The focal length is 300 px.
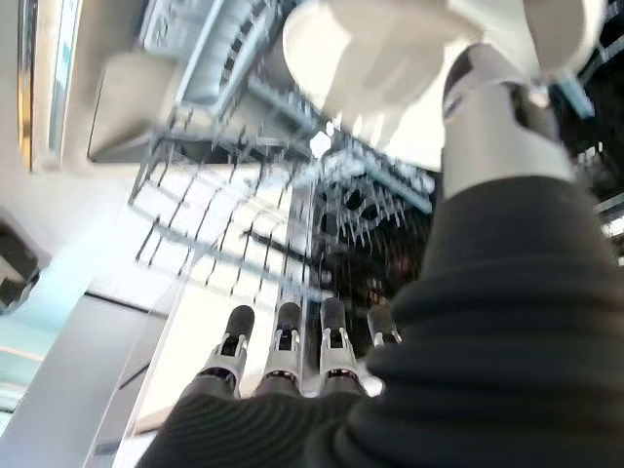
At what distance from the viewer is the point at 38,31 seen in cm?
26.9

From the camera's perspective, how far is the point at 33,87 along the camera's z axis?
1.012 feet

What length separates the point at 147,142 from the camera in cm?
43.2

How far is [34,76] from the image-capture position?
0.987ft
